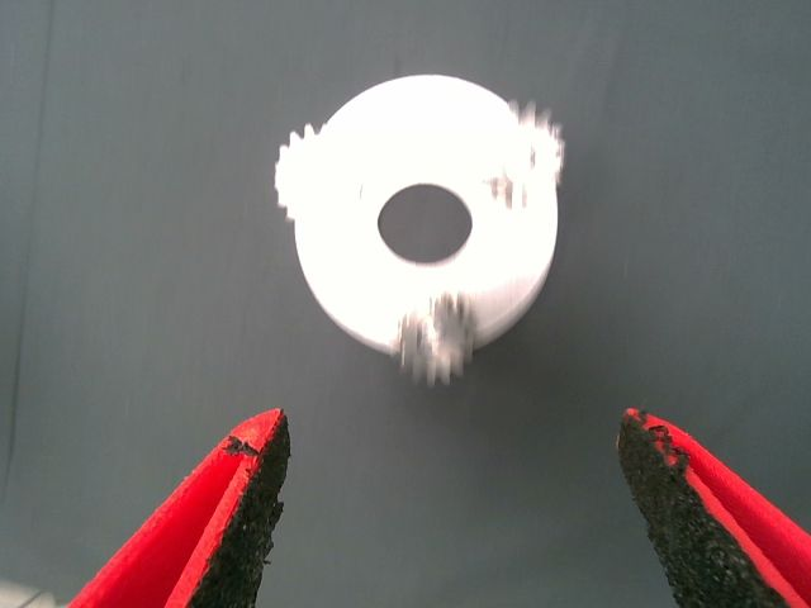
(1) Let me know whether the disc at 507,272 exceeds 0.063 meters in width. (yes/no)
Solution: Yes.
